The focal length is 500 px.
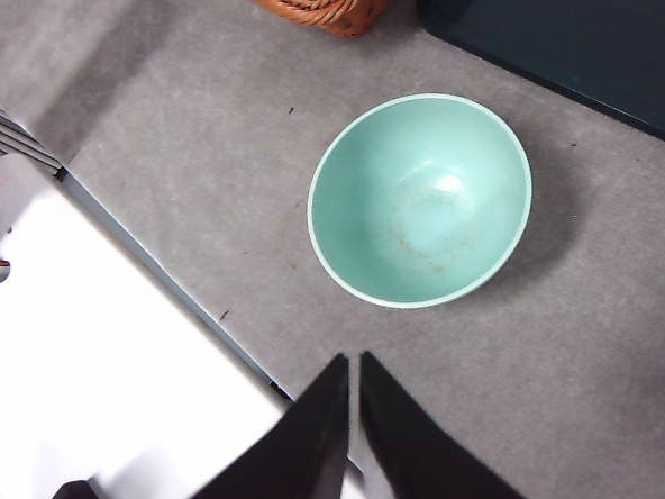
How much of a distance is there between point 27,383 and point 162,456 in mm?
141

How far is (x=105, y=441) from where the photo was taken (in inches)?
14.09

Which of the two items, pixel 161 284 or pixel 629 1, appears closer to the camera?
pixel 629 1

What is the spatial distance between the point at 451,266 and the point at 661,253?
0.109 metres

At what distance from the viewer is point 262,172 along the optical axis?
0.375m

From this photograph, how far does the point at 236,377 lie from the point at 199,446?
0.160 ft

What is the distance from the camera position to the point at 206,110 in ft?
1.348

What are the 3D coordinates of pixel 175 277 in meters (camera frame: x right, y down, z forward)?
(-0.115, 0.020, 0.377)

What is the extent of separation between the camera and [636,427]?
24.7 cm

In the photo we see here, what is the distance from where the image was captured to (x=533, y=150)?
304 mm

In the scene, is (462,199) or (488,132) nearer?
(488,132)

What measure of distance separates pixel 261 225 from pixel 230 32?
177mm

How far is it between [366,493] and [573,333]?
0.145 meters

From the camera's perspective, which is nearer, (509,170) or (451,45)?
(509,170)

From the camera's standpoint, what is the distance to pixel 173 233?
38.9 centimetres

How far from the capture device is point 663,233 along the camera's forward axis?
0.265m

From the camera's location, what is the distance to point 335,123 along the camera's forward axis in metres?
0.363

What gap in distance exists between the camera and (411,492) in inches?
2.68

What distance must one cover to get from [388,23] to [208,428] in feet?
1.009

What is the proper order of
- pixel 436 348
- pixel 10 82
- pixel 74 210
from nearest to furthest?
pixel 436 348
pixel 74 210
pixel 10 82

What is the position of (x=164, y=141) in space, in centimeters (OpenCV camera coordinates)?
(-13.6, -8.8, 41.9)

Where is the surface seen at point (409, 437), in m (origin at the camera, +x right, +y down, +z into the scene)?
(0.012, 0.030, 0.082)

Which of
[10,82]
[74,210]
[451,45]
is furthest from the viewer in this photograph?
[10,82]
